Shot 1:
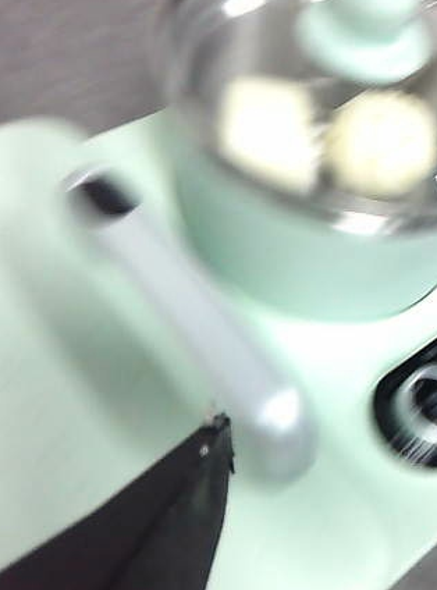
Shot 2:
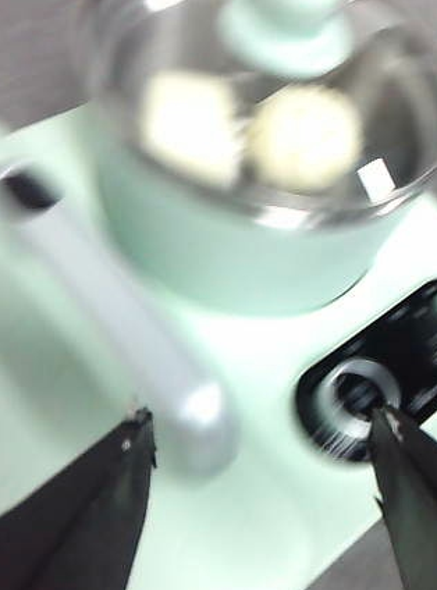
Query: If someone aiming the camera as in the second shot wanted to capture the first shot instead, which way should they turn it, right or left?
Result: Left.
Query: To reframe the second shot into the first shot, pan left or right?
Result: Left.
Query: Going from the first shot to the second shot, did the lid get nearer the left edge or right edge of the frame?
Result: Left edge.
